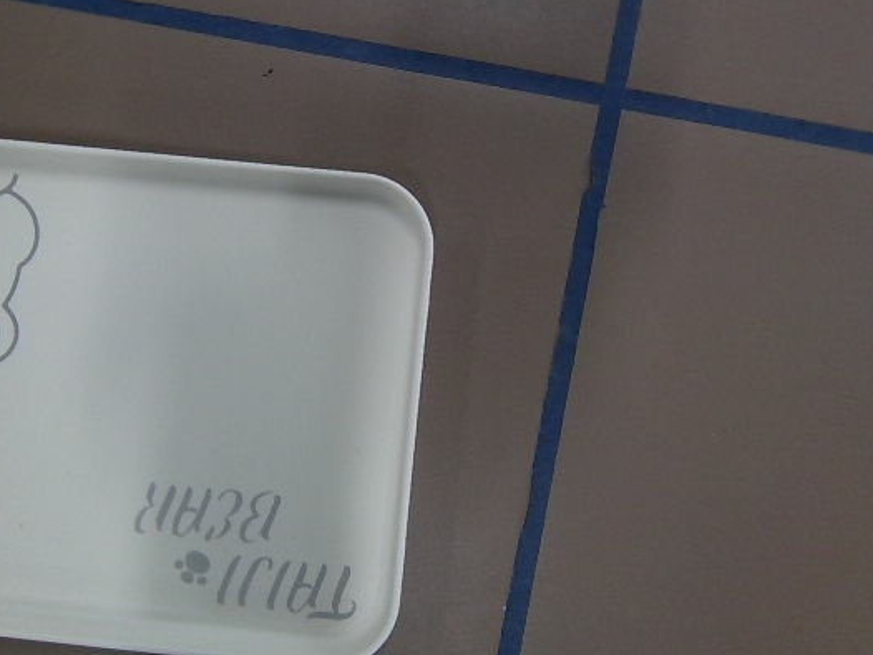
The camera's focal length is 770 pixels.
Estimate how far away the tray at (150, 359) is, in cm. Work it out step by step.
True span: about 22.6 cm
Opposite edges: (111, 646), (157, 154)
Apparent span = sqrt((157 - 111)^2 + (646 - 154)^2) = 494 px
Distance = focal length * true span / apparent span = 770 * 22.6 / 494 = 35.2 cm
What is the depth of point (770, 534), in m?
0.35
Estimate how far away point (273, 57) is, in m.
0.36
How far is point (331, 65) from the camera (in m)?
0.36
